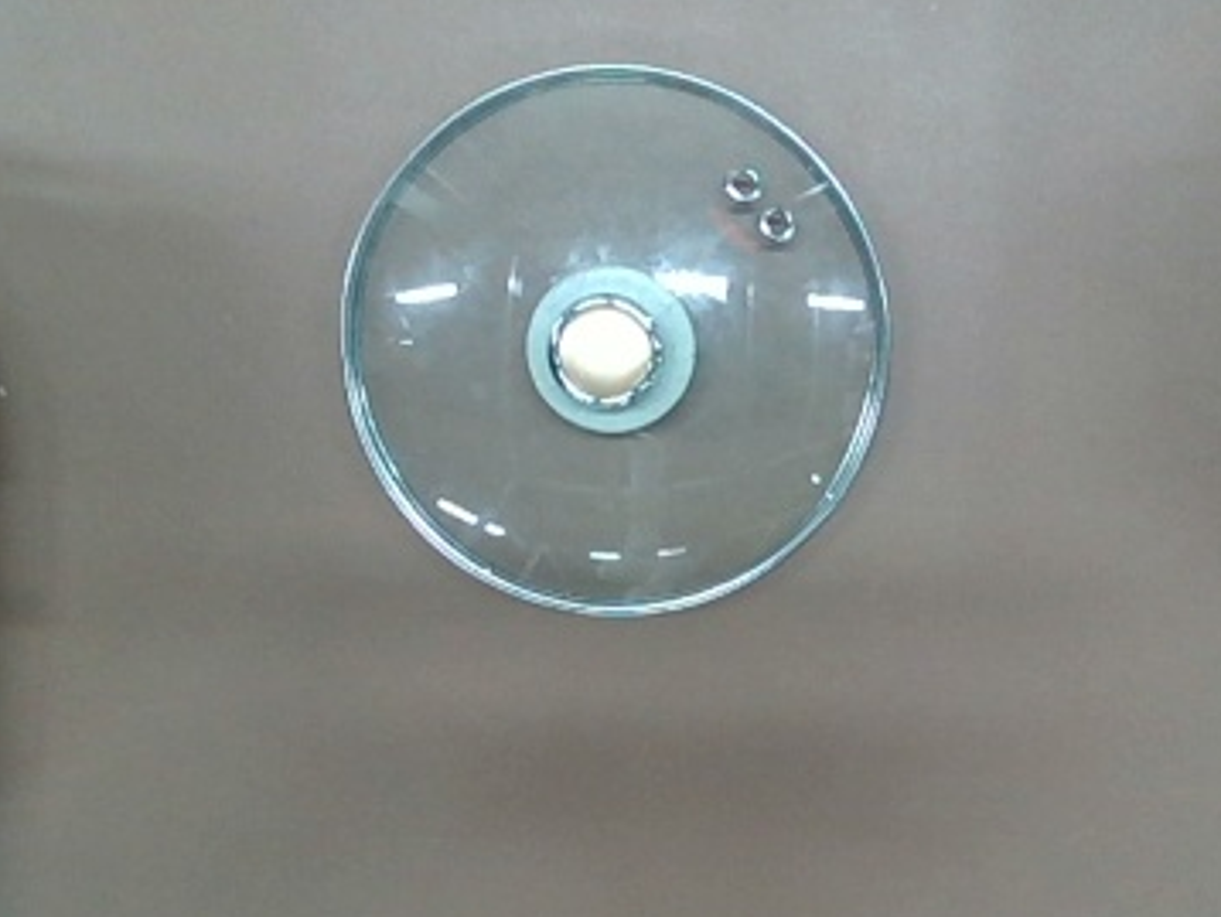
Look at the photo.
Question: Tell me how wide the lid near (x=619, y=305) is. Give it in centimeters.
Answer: 23.9 cm

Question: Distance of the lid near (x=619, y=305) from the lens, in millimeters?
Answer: 538 mm

